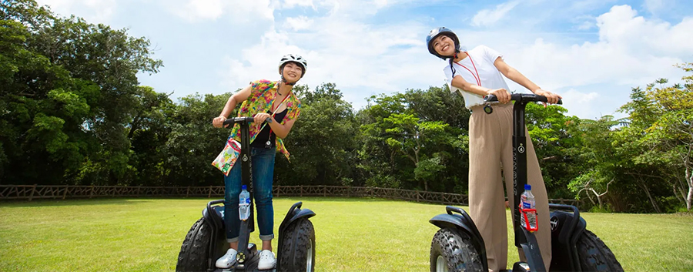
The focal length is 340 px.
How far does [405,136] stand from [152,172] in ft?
70.2

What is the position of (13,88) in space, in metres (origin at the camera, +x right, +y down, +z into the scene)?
(-17.14, -2.42, 17.56)

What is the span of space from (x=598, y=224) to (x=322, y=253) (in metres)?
8.06

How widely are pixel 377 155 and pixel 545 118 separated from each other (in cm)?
1397

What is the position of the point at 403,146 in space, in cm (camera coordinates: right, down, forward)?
(473, 83, 2814)

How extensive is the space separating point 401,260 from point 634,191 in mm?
23076

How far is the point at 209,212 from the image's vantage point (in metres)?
2.68

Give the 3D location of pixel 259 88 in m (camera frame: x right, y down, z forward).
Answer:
(-0.76, -0.42, 2.99)

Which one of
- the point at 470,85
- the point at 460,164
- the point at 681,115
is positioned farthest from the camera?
the point at 460,164

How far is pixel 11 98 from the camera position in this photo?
56.4 feet

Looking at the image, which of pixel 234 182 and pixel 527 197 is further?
pixel 234 182

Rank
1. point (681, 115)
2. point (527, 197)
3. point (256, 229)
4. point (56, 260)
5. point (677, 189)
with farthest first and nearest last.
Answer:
1. point (677, 189)
2. point (681, 115)
3. point (256, 229)
4. point (56, 260)
5. point (527, 197)

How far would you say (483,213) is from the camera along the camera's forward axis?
2.41 m

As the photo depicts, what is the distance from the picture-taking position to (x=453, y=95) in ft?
96.7

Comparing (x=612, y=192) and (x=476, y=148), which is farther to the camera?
(x=612, y=192)

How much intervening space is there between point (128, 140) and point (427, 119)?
23122mm

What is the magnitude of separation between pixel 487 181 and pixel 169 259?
143 inches

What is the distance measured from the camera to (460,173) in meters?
28.6

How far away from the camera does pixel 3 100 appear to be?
51.2 ft

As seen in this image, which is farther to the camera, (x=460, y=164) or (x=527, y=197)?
(x=460, y=164)

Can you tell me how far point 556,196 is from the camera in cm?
2512

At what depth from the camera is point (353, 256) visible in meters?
4.14

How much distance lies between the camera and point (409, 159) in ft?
98.8
